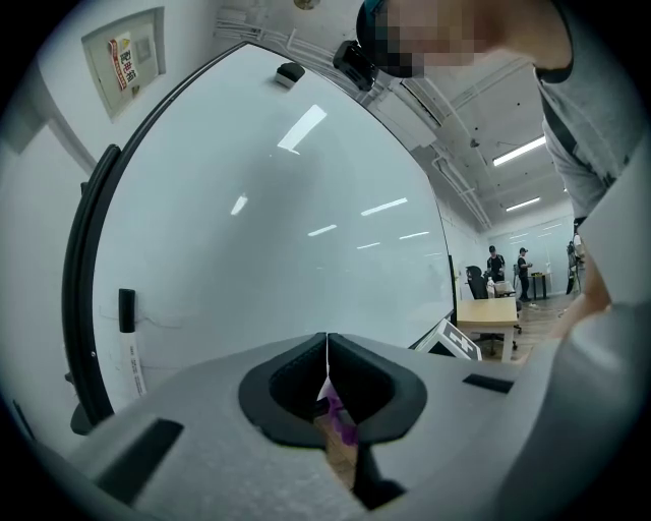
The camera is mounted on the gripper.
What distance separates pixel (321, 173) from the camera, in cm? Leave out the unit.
25.6
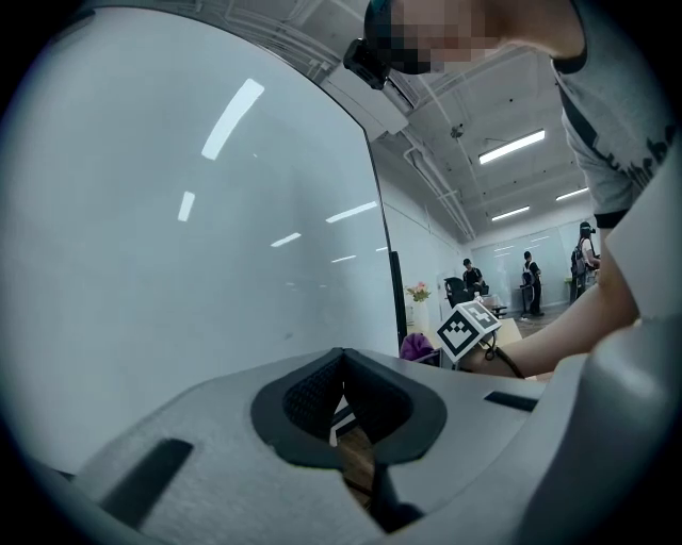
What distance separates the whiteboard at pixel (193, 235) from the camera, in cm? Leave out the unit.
12.7
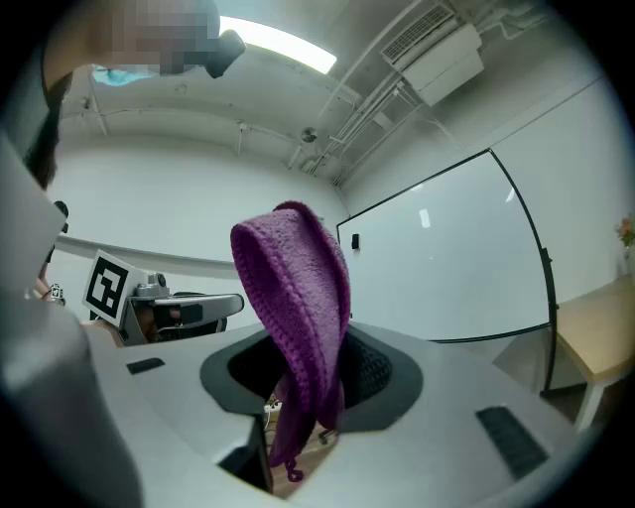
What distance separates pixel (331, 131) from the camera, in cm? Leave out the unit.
182.3
